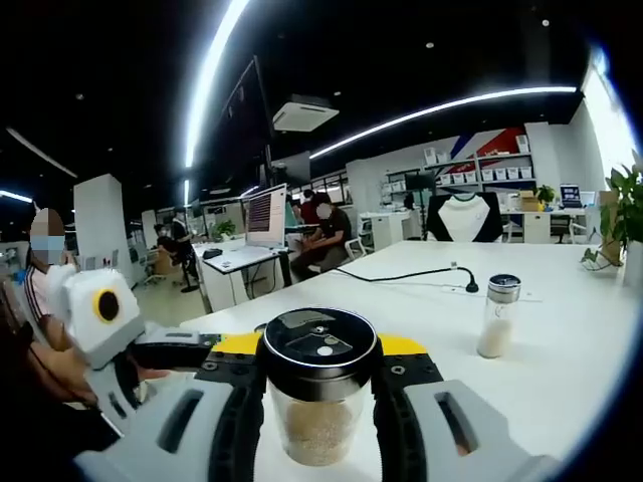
- How far is point (368,197) from where the picture was taken?
A) 5.72 m B) 3.21 m
- A
- Depth estimate for point (478,183), please.
A) 3.50 m B) 4.98 m C) 2.46 m D) 1.73 m
- A
- How much distance separates the camera from point (384,345)?
A) 0.16 m B) 0.09 m
- B
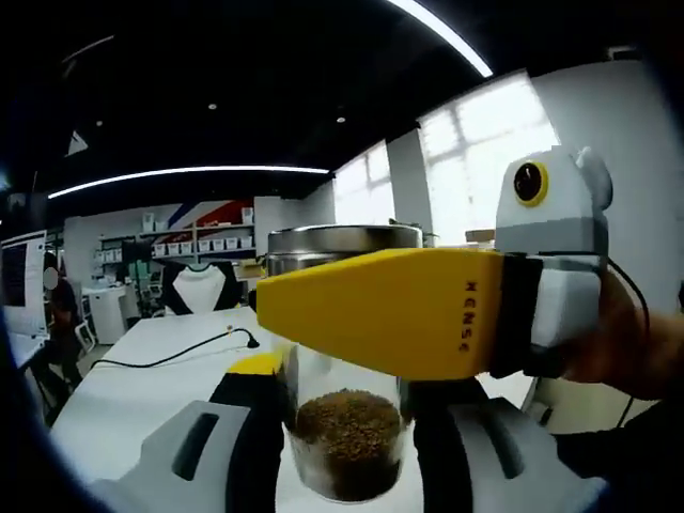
- How far is point (192,372) from where the picture was taken?
A) 0.37 m B) 0.75 m
- A
- Depth estimate for point (185,316), please.
A) 0.51 m B) 0.85 m C) 0.31 m
- B
- How much distance separates the camera from point (459,169)?
A) 4.58 m B) 2.18 m
- B
